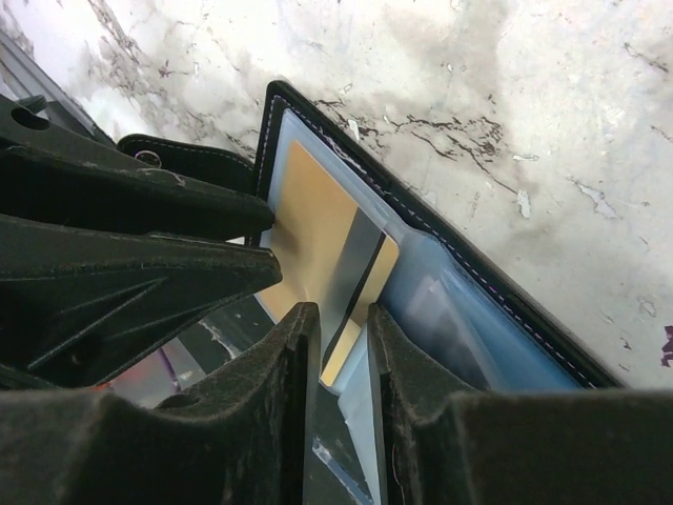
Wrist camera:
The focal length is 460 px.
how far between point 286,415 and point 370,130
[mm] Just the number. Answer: 78
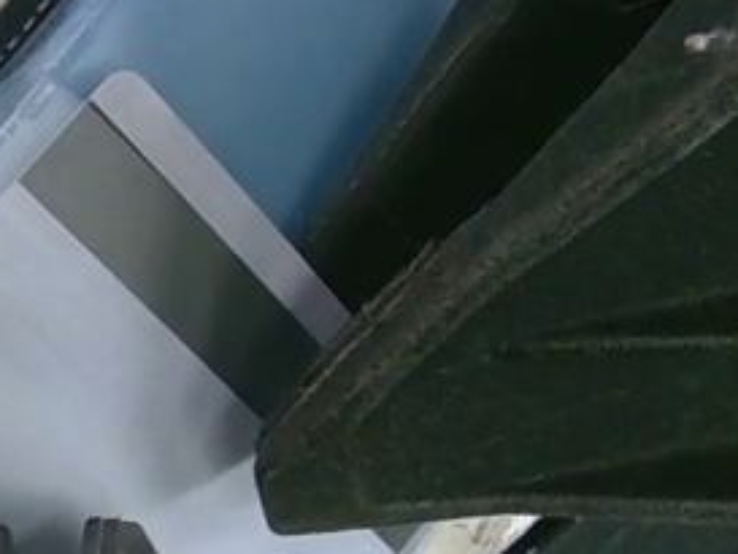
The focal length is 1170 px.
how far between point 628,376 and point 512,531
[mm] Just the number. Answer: 88
